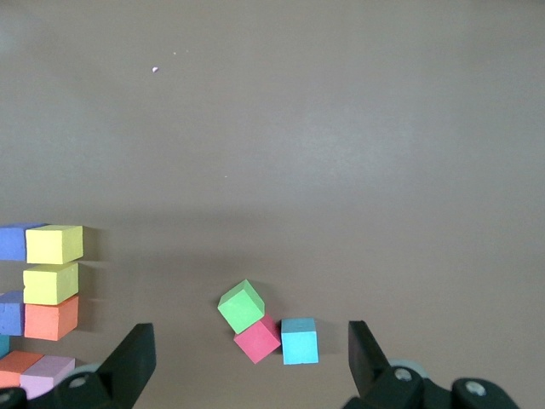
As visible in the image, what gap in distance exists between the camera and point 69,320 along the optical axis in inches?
24.05

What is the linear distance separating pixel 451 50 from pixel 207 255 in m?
0.580

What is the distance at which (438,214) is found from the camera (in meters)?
0.610

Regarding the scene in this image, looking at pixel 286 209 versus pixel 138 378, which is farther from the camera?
pixel 286 209

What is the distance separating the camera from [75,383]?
10.1 cm

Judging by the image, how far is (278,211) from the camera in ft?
2.012

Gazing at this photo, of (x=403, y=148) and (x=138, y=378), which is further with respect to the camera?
(x=403, y=148)

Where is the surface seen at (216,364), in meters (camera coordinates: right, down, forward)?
(-0.113, 0.310, 0.641)

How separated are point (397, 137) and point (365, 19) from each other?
218 millimetres

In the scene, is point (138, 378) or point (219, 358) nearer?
point (138, 378)

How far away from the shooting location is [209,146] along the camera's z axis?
0.606 meters

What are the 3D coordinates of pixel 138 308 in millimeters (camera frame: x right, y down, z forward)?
(-264, 198, 635)

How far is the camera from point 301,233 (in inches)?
24.26

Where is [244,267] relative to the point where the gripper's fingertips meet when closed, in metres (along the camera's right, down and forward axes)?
(-0.045, 0.056, 0.460)

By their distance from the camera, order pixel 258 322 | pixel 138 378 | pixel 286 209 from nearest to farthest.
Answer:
1. pixel 138 378
2. pixel 258 322
3. pixel 286 209

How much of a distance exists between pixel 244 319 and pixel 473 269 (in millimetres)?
436

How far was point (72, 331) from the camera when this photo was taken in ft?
2.108

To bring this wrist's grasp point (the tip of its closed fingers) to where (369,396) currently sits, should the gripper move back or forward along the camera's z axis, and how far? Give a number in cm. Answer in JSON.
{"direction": "back", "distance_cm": 7.1}

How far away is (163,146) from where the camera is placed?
0.607m

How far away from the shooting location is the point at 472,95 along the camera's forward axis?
1.936ft

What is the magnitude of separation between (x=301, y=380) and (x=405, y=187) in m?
0.423

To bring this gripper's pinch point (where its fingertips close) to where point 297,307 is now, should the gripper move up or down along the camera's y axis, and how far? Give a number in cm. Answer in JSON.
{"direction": "down", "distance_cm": 13.4}

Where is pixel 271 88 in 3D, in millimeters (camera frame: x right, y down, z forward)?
(-6, -213, 595)

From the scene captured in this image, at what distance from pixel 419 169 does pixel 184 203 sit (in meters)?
0.439

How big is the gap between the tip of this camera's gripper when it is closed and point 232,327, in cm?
50.9

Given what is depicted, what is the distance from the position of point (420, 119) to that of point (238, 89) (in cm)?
33.4

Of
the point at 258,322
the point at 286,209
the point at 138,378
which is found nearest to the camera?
the point at 138,378
